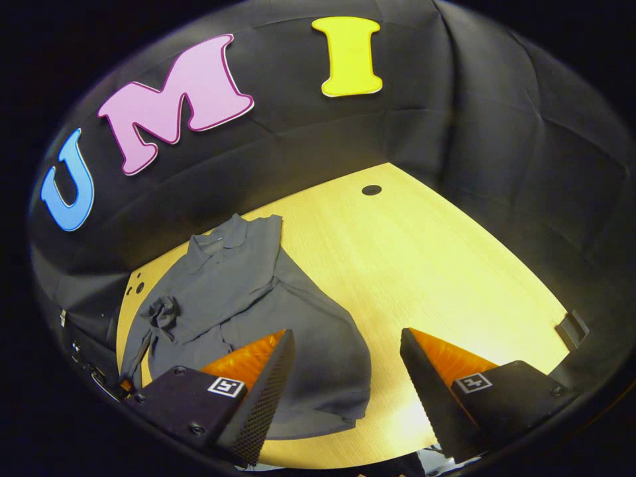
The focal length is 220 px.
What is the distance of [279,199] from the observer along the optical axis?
65.5 centimetres

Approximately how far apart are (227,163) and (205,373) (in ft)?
1.744

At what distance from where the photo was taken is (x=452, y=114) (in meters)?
0.478

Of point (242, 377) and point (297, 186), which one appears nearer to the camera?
point (242, 377)

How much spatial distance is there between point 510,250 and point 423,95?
25.68 inches

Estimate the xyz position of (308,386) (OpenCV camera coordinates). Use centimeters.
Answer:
(-2.0, 22.9, 22.7)

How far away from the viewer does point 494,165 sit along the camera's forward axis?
1.428 ft

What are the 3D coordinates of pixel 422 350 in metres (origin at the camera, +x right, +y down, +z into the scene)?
(0.059, 0.074, 0.097)

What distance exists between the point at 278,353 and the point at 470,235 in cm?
40.3

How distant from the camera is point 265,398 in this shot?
0.069m

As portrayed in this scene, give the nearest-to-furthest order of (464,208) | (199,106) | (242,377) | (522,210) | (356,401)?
(242,377) → (356,401) → (199,106) → (522,210) → (464,208)

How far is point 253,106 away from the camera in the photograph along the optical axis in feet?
1.247

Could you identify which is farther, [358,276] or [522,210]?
[522,210]

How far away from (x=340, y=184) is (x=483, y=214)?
49.2cm

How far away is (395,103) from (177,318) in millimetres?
857

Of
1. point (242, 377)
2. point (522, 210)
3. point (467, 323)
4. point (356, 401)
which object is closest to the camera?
point (242, 377)

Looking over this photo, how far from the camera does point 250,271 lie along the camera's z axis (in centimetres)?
43.0

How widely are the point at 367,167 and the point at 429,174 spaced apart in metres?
0.239

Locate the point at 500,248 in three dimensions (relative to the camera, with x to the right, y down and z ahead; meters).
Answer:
(0.336, 0.019, 0.289)

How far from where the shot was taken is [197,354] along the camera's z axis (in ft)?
1.004

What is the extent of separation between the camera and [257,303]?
0.367 metres

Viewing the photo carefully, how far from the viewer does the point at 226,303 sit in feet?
1.257

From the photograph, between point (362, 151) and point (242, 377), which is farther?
point (362, 151)
